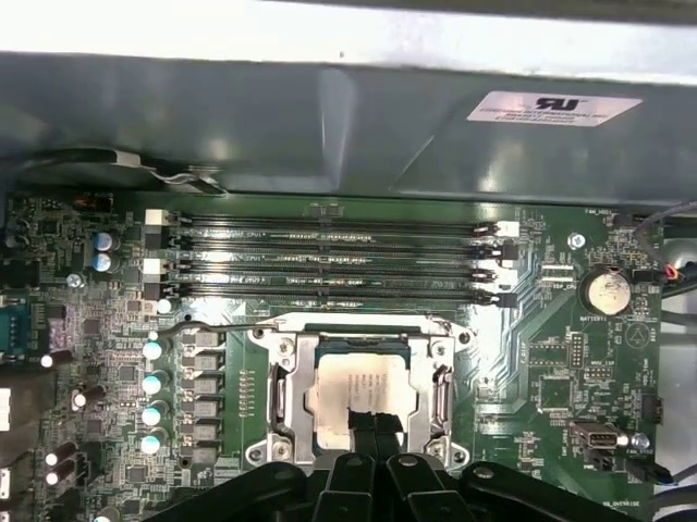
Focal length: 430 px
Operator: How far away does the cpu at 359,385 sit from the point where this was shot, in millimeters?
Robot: 192 mm from the camera.
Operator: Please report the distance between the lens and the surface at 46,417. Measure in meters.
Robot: Around 0.194 m.
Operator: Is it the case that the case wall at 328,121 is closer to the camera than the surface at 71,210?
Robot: yes
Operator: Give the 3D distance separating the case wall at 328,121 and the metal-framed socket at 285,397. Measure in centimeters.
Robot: Best guess: 13.0 cm.
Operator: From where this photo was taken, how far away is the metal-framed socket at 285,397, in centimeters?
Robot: Roughly 19.3 cm from the viewpoint.
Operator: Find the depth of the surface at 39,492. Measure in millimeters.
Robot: Somewhere near 193 mm.
